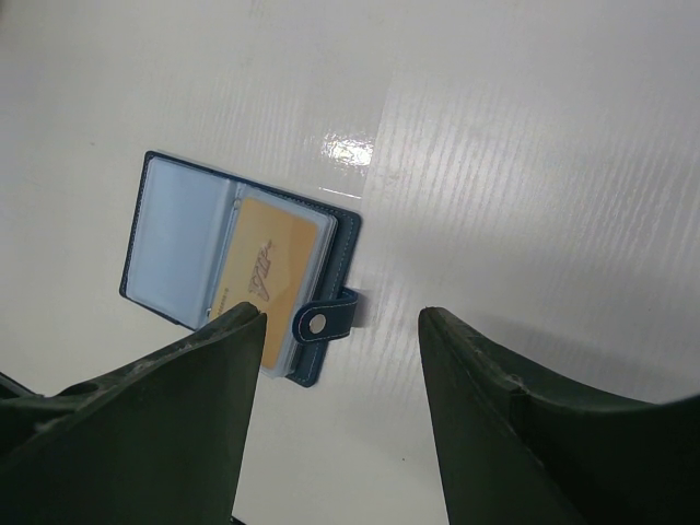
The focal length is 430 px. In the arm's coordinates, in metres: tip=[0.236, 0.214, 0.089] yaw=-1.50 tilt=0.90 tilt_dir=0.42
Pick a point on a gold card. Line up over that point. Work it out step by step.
Gold card: pixel (270, 248)
Where the gripper would land: (404, 289)
Error right in the picture ≈ -0.072 m
Error up in the picture ≈ 0.020 m
Picture right, in the arm's axes = (cos(yaw), sin(yaw)) = (cos(-1.50), sin(-1.50)) = (0.071, -0.997)
Picture up, in the arm's axes = (-sin(yaw), cos(yaw)) = (0.997, 0.071)
Move = error right * picture right + error up * picture up = -0.072 * (0.071, -0.997) + 0.020 * (0.997, 0.071) = (0.015, 0.073) m
New position = tip + move = (0.236, 0.214) + (0.015, 0.073) = (0.251, 0.287) m
Distance to move = sqrt(0.015^2 + 0.073^2) = 0.075 m
Already lined up (within 0.02 m)? 0.075 >= 0.02, so no
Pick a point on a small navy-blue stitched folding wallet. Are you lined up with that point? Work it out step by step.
Small navy-blue stitched folding wallet: pixel (190, 212)
Where the gripper would land: (404, 289)
Error right in the picture ≈ -0.133 m
Error up in the picture ≈ 0.043 m
Picture right, in the arm's axes = (cos(yaw), sin(yaw)) = (cos(-1.50), sin(-1.50)) = (0.071, -0.997)
Picture up, in the arm's axes = (-sin(yaw), cos(yaw)) = (0.997, 0.071)
Move = error right * picture right + error up * picture up = -0.133 * (0.071, -0.997) + 0.043 * (0.997, 0.071) = (0.033, 0.136) m
New position = tip + move = (0.236, 0.214) + (0.033, 0.136) = (0.269, 0.350) m
Distance to move = sqrt(0.033^2 + 0.136^2) = 0.140 m
Lined up (within 0.02 m)? 0.140 >= 0.02, so no
